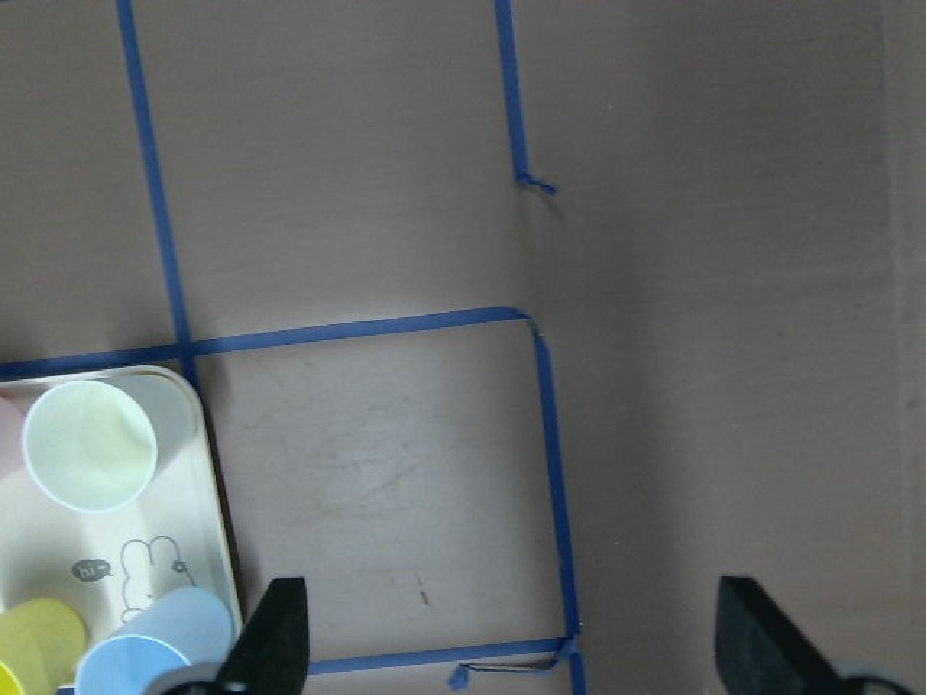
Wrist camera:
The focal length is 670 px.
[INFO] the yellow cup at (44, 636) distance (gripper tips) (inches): 16.4
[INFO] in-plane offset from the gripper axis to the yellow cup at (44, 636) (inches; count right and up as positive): [-11.4, -6.2]
